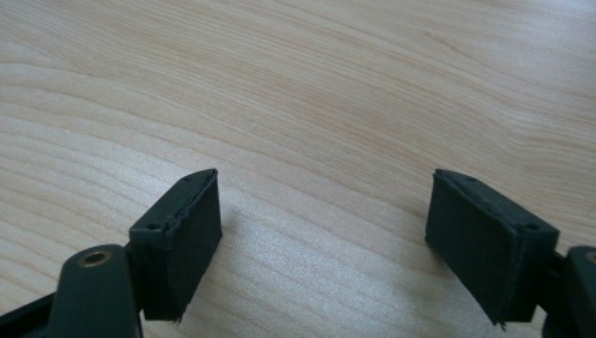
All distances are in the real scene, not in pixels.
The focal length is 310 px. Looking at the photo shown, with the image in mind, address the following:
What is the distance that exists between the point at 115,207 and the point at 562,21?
22.6cm

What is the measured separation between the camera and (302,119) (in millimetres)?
128

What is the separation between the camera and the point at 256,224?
106mm

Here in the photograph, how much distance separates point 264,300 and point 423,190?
0.221ft

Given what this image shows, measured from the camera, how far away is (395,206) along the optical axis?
109 millimetres

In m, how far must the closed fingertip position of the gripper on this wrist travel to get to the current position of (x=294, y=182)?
0.01

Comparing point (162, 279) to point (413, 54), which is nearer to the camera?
point (162, 279)

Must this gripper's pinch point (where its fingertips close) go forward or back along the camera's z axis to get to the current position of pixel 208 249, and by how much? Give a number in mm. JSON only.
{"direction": "back", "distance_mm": 22}

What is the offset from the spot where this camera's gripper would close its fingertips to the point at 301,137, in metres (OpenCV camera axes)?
(-0.007, -0.019, 0.012)

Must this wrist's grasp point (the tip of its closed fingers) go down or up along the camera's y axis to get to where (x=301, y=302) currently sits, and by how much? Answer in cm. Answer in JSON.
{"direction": "down", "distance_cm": 3.5}

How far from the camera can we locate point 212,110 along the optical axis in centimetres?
13.1

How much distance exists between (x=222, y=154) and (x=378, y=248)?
68mm

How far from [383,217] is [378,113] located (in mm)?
46

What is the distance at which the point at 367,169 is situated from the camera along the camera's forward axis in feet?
0.38

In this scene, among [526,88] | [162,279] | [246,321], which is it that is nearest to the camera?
[162,279]

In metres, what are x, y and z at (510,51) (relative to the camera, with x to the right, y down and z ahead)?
(0.104, -0.057, 0.147)

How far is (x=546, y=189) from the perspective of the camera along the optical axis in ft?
0.37

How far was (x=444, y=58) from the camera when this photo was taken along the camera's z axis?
0.14 m

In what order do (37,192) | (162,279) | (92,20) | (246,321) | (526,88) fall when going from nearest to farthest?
(162,279)
(246,321)
(37,192)
(526,88)
(92,20)

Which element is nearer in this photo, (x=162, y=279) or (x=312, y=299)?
(x=162, y=279)

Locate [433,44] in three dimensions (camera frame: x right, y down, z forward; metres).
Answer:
(0.067, -0.061, 0.150)

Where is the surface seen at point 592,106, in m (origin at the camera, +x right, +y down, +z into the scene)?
(0.126, -0.027, 0.130)

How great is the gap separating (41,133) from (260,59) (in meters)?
0.10

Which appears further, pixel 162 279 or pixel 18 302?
pixel 18 302

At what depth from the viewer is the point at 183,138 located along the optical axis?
4.88 inches

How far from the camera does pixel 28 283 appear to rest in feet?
0.32

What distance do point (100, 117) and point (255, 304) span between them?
0.335 ft
